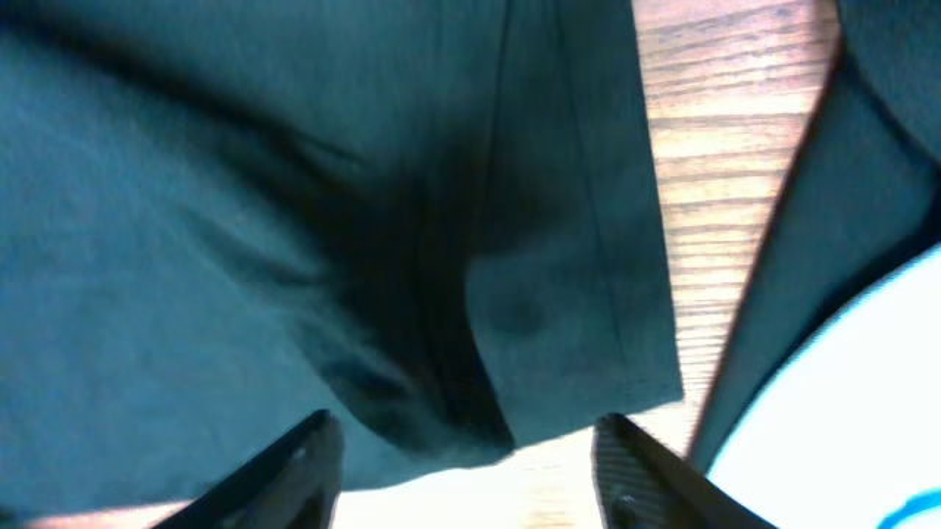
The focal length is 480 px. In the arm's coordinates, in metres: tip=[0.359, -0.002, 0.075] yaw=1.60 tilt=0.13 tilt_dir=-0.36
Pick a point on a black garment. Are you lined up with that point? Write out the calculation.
Black garment: at (857, 213)
Going straight down, the gripper lands at: (479, 243)
Error right in the picture: about 0.111 m
Error up in the picture: about 0.020 m
Picture right, in the arm's axes = (cos(yaw), sin(yaw)) = (cos(1.60), sin(1.60)) = (-0.029, 1.000)
Picture up, in the arm's axes = (-sin(yaw), cos(yaw)) = (-1.000, -0.029)
Move = error right * picture right + error up * picture up = 0.111 * (-0.029, 1.000) + 0.020 * (-1.000, -0.029) = (-0.023, 0.110) m
Target = tip + move = (0.359, -0.002) + (-0.023, 0.110) = (0.336, 0.108) m
Length of the move = sqrt((-0.023)^2 + 0.110^2) = 0.112 m
Lined up (within 0.02 m)? 0.112 >= 0.02, so no
